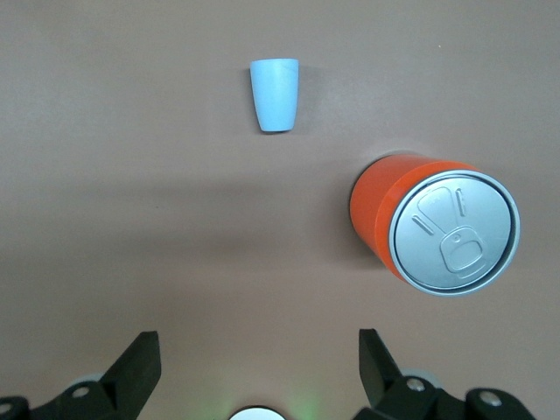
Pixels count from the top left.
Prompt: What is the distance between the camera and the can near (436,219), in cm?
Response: Roughly 41.6 cm

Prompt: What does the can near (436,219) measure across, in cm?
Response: Roughly 16.4 cm

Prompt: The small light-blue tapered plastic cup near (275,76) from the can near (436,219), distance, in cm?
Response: Roughly 30.5 cm

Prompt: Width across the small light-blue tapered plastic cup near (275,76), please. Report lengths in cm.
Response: Roughly 6.9 cm

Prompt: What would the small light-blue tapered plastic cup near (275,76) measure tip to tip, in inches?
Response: Roughly 4.2 in

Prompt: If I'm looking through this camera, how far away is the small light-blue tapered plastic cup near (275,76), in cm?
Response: Roughly 50.6 cm

